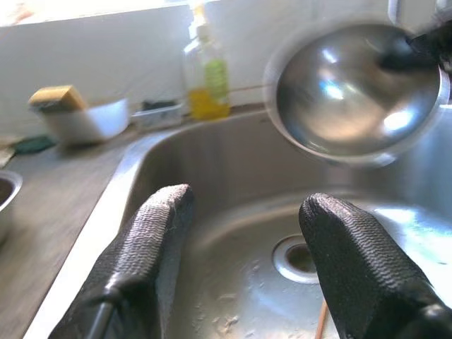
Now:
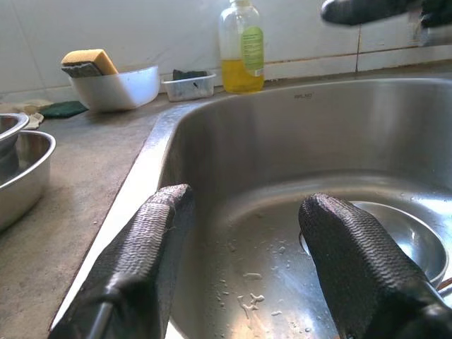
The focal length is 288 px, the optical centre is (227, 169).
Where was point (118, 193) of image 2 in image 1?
[81, 230]
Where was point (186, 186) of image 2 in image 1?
on the gripper
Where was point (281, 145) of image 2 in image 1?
[250, 167]
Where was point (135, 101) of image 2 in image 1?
[105, 134]
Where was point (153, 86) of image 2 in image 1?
[122, 118]
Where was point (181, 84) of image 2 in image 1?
[149, 115]
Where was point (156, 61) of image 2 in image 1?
[125, 93]
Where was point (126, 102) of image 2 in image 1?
[96, 135]
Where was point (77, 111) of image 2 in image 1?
[46, 146]
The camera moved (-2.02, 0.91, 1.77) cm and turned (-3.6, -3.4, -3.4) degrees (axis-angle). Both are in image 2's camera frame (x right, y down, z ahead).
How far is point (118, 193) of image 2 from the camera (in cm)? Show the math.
Same point in image 1: (81, 230)
Lens distortion: small
Without the rotation = (81, 230) rotated by (3.6, 3.4, 3.4) degrees = (101, 202)
Shift in x = 101 - 118 = -17 px
Pixels from centre = 101 - 227 = -126 px
Depth = (focal length · move right - pixels from centre · move ahead) / shift = (288 · (-2.02) - (-126) · 1.77) / (-17) = (-581.76 - (-223.02)) / (-17) = -358.74 / (-17) = 21.1 cm
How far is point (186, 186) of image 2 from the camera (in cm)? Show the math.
Same point in image 1: it moves with the camera, so can't triangulate
Depth by eye ≈ 10.0 cm
